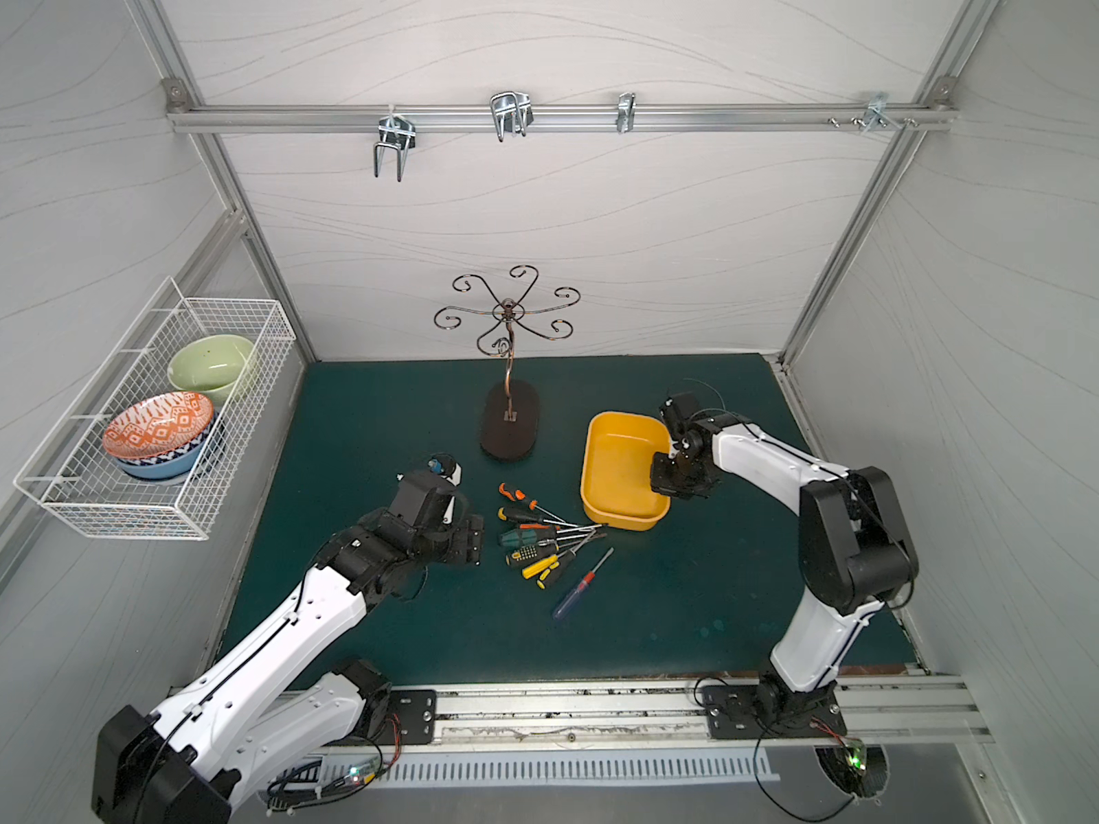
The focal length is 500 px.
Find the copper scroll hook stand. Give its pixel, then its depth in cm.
(497, 340), 79.8 cm
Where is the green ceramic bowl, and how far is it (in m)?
(212, 364), 0.750 m
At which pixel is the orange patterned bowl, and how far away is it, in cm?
(174, 419), 65.7 cm
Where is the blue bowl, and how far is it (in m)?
(178, 463), 0.583 m
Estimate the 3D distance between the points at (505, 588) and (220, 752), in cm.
51.5
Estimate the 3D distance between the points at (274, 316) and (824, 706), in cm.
97.0
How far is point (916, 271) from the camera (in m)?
0.86
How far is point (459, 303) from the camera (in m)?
0.89
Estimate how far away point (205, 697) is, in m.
0.42
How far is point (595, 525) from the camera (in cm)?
94.0
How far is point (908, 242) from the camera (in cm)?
88.7
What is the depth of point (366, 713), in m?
0.65
